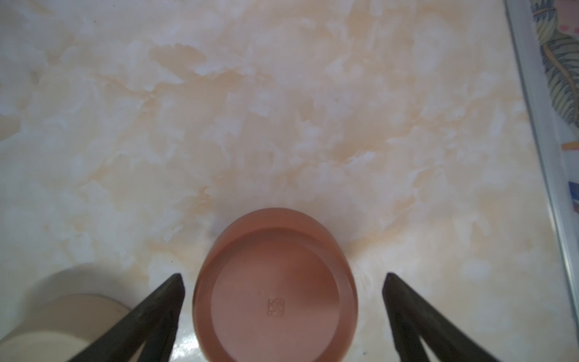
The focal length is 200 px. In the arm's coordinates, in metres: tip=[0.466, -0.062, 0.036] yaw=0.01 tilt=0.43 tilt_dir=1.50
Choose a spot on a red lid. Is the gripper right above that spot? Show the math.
Red lid: at (276, 301)
Going straight down, the gripper lands at: (284, 286)
Gap right in the image ≈ -0.004 m
Gap up in the image ≈ -0.007 m
Image right, in the arm's axes = (cos(yaw), sin(yaw)) = (cos(0.01), sin(0.01)) = (1.000, 0.010)
Image up, in the arm's axes = (-sin(yaw), cos(yaw)) = (-0.010, 1.000)
Move = gap right · image right + gap up · image up = -0.004 · (1.000, 0.010) + (-0.007) · (-0.010, 1.000) = (-0.004, -0.007) m
Goal = tip + move = (0.466, -0.062) + (-0.004, -0.007) = (0.462, -0.069) m
Length of the move = √((-0.004)² + (-0.007)²) = 0.008 m
Lined up (within 0.02 m)? 0.008 < 0.02, so yes
